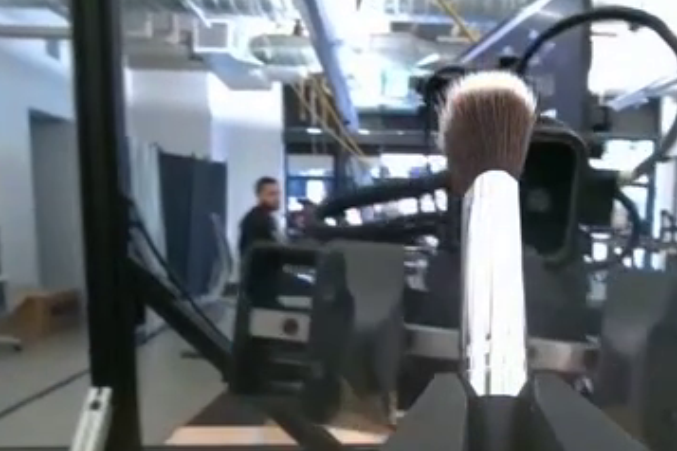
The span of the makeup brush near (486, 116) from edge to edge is 1.9 cm.
